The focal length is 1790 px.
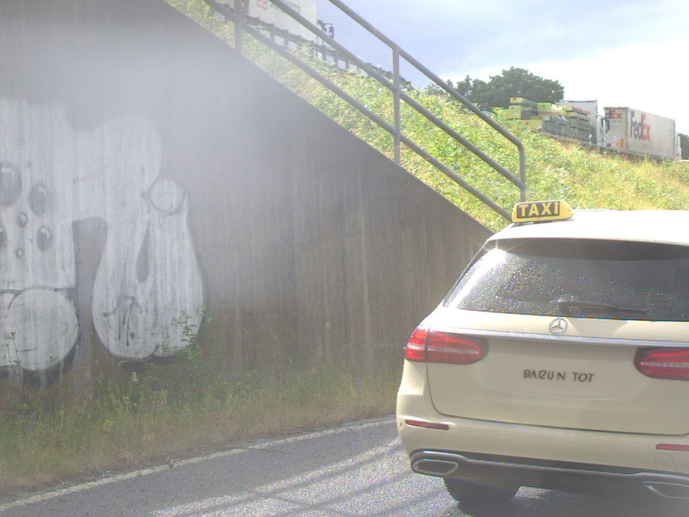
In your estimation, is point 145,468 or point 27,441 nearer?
point 145,468

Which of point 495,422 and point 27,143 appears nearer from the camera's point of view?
point 495,422

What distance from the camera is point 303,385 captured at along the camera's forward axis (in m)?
14.8

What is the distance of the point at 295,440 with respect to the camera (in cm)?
1137

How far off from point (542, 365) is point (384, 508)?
1.00 m

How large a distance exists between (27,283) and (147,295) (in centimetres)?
133

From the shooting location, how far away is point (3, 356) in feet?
40.5

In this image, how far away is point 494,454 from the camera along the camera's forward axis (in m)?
7.55

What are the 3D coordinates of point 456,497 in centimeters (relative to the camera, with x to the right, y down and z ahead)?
(48, 102, 767)

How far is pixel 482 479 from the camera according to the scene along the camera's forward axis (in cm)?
767

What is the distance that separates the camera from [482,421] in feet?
25.1

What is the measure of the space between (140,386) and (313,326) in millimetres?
2191

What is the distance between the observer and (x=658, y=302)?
24.7ft

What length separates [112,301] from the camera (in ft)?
43.8

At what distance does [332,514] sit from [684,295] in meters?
2.25

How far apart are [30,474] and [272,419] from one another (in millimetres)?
2742

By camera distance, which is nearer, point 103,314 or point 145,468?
point 145,468

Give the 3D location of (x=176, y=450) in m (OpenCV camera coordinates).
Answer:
(-0.99, 1.13, 10.57)

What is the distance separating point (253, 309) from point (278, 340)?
0.39 meters

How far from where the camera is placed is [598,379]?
7.49m

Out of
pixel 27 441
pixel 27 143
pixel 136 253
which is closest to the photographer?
pixel 27 441

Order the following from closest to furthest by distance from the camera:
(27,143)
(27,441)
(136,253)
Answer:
(27,441)
(27,143)
(136,253)

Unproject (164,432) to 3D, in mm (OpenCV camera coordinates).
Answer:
(-1149, 1104, 11433)
